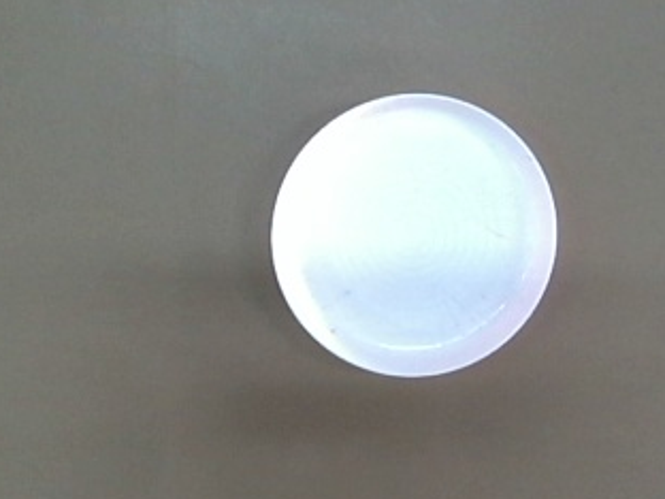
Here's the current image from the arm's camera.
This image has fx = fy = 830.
depth to the surface at column 107, row 404 (centimetres): 57.2
lens-to-surface at column 322, row 65 distance (centimetres): 53.7
the surface at column 86, row 220 to the surface at column 107, row 404 dist (centimetres): 12.8
the surface at column 86, row 220 depth from viewpoint (centimetres): 55.3
lens-to-surface at column 26, row 274 distance (centimetres): 55.8
straight-line distance the surface at column 322, row 65 to the surface at column 26, row 274 (centimetres): 24.2
